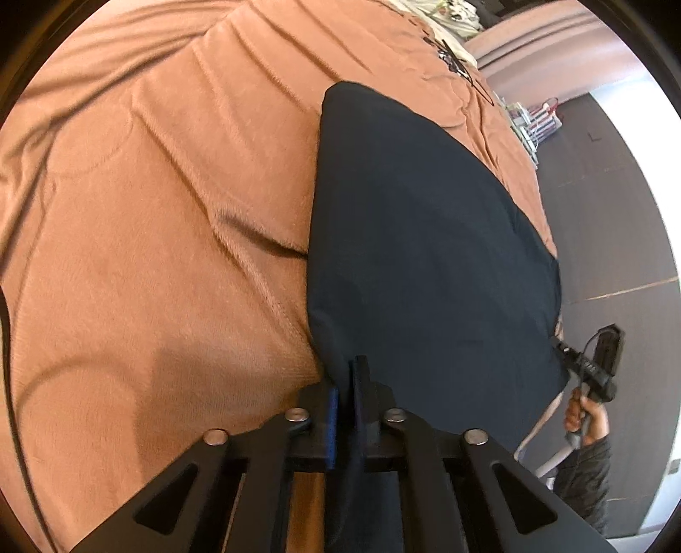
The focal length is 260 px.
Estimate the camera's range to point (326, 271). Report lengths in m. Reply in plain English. Around 0.126m.
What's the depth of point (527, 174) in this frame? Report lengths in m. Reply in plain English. The camera is 0.452m from point (527, 174).
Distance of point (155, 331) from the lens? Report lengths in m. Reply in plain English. It's 0.081m away.
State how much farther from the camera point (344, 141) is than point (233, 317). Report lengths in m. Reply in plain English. by 0.039m
